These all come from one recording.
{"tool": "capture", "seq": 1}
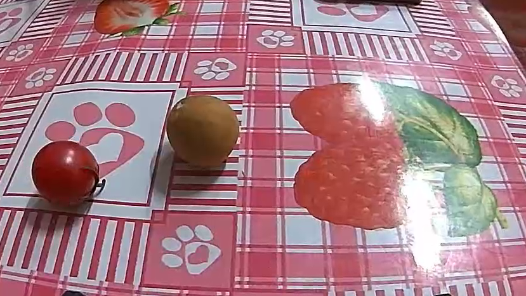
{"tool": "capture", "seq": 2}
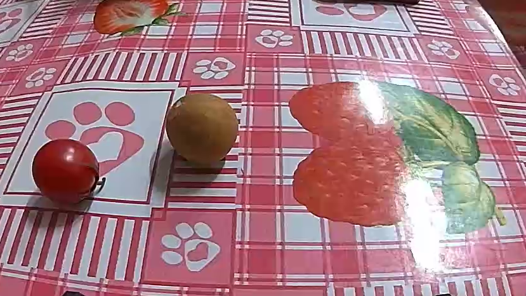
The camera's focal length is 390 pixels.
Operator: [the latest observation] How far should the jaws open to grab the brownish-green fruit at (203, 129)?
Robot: Something like 2.6 centimeters.
